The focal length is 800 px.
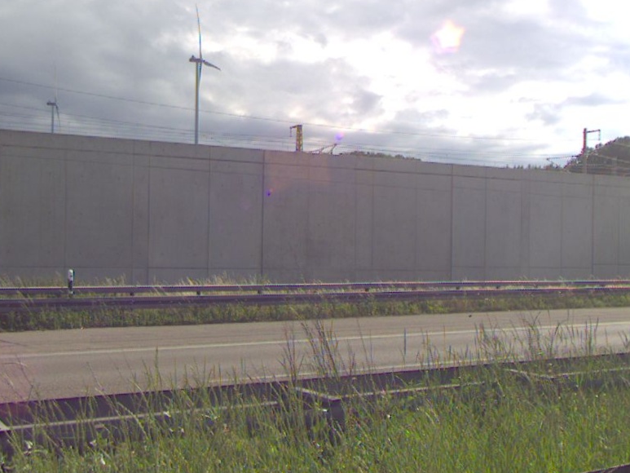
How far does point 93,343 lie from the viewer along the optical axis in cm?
1338

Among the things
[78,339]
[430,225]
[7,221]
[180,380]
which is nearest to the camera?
[180,380]

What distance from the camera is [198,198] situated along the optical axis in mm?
28043

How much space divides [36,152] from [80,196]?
1982 mm

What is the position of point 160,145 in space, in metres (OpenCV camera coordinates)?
(-5.31, -2.99, 27.14)

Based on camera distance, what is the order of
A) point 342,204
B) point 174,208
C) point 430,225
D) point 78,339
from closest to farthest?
point 78,339 → point 174,208 → point 342,204 → point 430,225

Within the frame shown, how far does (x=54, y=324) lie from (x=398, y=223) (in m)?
19.1

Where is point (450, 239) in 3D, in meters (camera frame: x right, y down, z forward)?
(5.73, 0.12, 36.20)

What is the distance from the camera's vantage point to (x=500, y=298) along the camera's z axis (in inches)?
1110

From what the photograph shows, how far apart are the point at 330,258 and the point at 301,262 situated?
1.44 m

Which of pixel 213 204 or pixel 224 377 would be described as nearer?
pixel 224 377

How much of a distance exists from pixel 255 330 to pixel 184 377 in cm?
682

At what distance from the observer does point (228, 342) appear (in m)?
14.2

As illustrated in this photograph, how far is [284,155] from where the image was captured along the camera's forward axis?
30.5 meters

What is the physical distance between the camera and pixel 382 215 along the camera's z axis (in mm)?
33698

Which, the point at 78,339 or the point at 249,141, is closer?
the point at 78,339

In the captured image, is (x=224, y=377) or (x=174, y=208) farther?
(x=174, y=208)

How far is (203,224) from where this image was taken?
28.3 meters

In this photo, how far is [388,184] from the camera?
33.9m

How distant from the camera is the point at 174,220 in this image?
27.5 meters

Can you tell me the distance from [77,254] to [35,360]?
14.9 metres

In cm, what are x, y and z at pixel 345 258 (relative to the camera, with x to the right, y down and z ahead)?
(114, 84, 3241)

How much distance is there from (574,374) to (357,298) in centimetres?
1936
